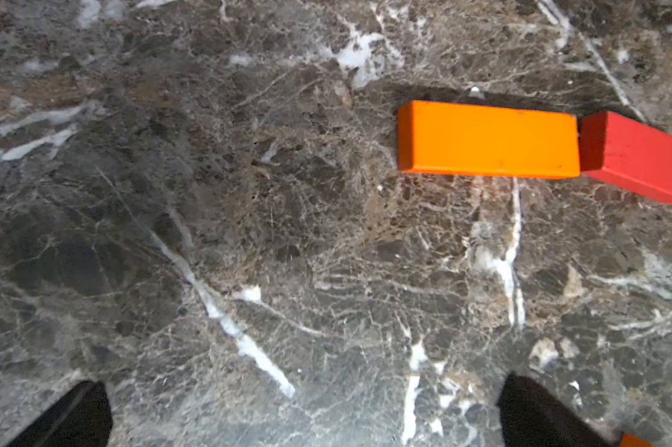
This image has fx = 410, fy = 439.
Horizontally, the orange block near (x=451, y=138) is offset from the gripper to the right.
In the wrist camera frame, the gripper points at the orange block near (x=451, y=138) by going up.
The camera is separated from the orange block near (x=451, y=138) by 7.1 inches.
